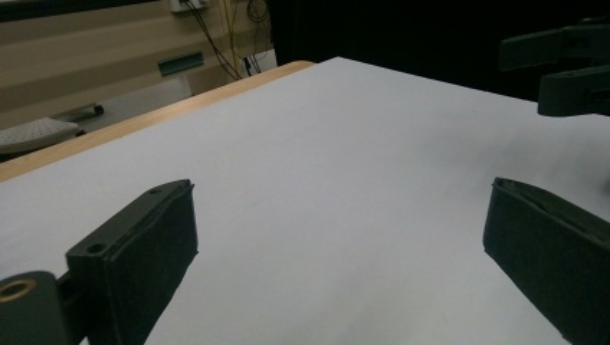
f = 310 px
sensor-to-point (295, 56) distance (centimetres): 147.7
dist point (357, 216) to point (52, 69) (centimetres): 136.8
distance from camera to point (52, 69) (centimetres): 113.0
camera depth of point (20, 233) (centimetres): 25.3
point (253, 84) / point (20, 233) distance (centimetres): 39.3
